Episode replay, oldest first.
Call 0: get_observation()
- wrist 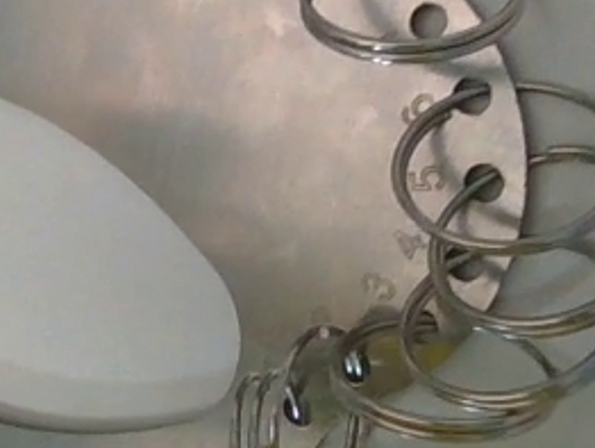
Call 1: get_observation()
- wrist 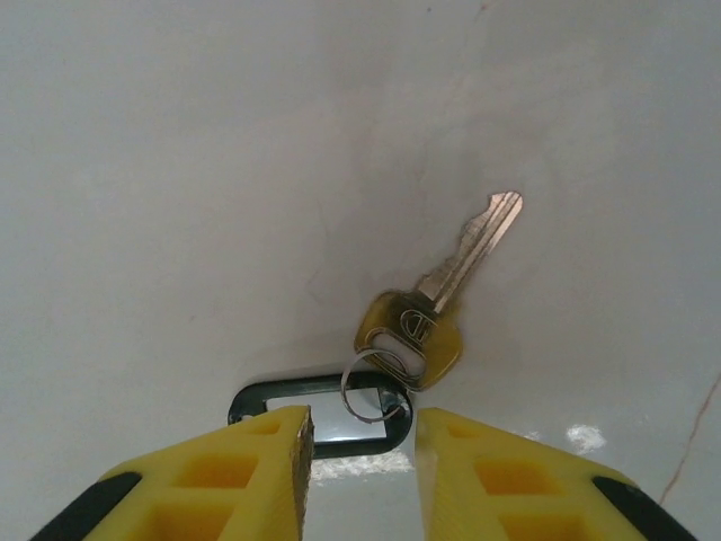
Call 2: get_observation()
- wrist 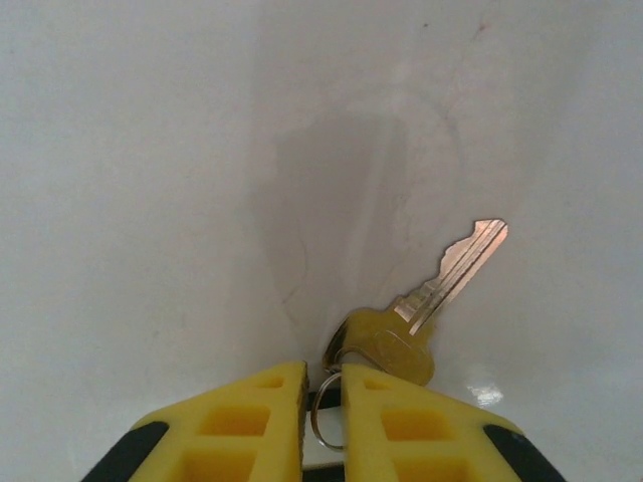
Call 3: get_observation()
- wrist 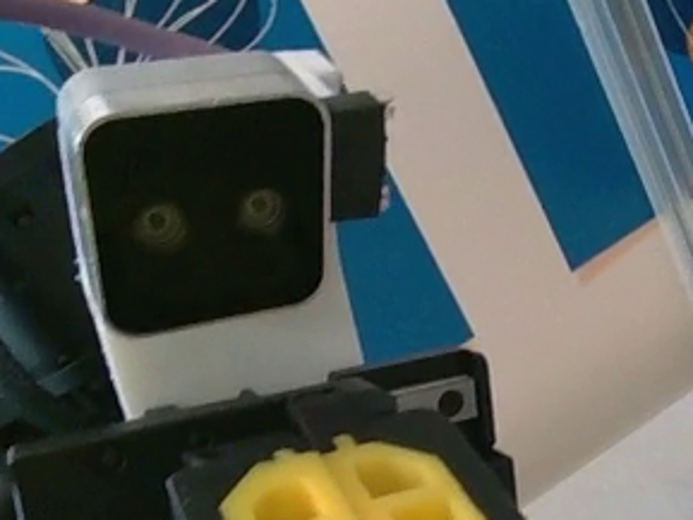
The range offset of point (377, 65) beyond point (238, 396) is 589 mm.
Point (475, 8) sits 789 mm from the camera.
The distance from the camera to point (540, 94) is 815 mm.
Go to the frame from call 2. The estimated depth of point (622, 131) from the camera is 85 mm.
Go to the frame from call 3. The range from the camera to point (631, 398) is 883 mm.
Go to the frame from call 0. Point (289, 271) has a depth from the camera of 114 mm.
